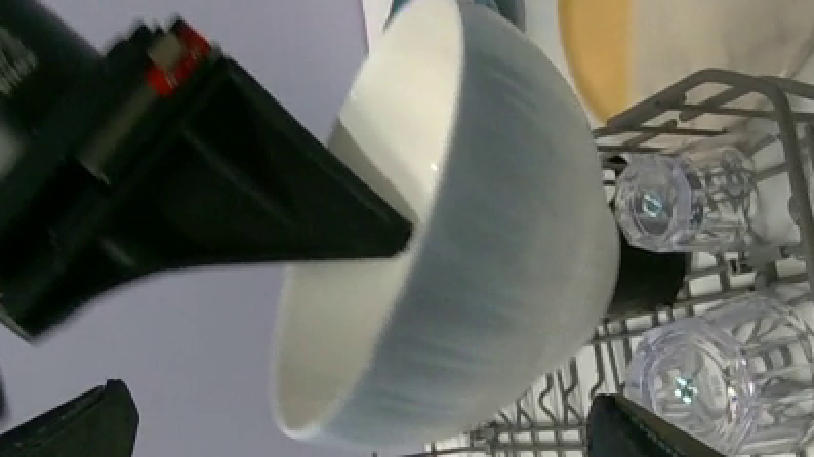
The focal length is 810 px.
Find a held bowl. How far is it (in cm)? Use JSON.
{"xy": [456, 226], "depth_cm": 15.6}
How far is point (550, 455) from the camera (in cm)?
60.6
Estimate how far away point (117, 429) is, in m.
0.143
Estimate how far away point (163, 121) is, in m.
0.221
